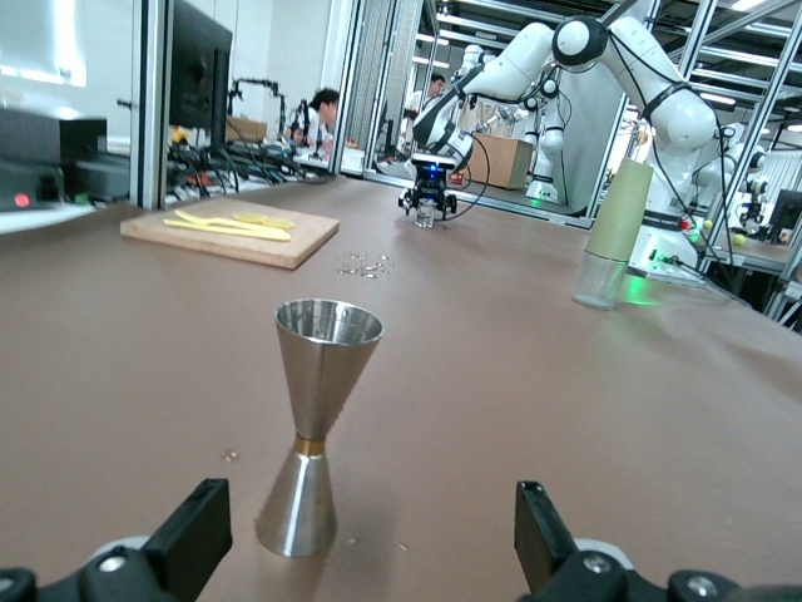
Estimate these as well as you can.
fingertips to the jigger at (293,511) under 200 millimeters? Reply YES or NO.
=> YES.
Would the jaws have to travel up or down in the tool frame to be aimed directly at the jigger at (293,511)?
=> Down.
